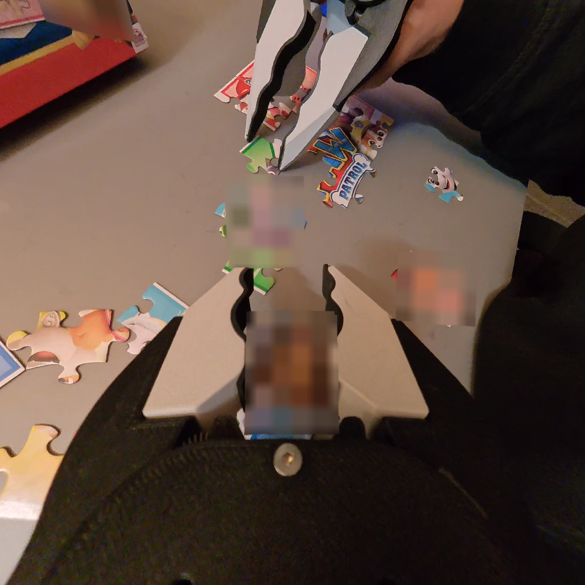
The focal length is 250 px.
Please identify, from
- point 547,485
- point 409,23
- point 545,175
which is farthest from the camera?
point 545,175

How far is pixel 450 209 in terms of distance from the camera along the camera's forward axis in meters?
0.26

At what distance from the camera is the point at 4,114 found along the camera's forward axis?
0.16 meters

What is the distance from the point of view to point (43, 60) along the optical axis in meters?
0.17

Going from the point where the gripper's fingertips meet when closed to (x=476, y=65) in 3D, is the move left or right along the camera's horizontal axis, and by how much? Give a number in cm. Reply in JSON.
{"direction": "right", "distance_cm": 16.0}

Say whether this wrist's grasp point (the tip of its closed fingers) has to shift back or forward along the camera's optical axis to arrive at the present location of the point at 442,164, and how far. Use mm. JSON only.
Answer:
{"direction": "forward", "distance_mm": 131}

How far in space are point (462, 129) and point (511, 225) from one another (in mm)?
142

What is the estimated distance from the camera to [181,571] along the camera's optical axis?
37 mm

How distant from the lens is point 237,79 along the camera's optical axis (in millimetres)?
252

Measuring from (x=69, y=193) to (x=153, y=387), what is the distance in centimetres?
18.8

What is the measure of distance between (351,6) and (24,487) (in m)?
0.33

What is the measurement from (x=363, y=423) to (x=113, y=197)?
21.7 cm

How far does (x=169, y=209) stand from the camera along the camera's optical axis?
0.619 feet

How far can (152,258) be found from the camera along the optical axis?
174 millimetres

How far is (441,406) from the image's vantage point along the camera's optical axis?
0.06 m

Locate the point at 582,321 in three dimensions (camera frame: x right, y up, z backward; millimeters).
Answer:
(197, -20, -166)

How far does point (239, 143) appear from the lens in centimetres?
22.6

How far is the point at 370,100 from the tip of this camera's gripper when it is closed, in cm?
27.0

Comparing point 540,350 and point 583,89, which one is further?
point 583,89

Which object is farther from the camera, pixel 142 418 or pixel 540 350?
pixel 540 350

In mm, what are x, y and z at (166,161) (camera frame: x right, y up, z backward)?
(-103, 107, -201)

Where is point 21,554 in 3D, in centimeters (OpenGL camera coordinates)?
(-12.6, -12.2, -11.4)

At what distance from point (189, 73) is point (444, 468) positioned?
33.9 centimetres

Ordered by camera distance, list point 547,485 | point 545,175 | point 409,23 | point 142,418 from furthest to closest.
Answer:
point 545,175
point 409,23
point 547,485
point 142,418

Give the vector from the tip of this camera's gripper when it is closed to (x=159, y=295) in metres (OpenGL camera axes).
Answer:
(-0.090, -0.017, -0.014)

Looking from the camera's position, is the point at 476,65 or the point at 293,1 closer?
the point at 293,1

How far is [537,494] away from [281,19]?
1.159ft
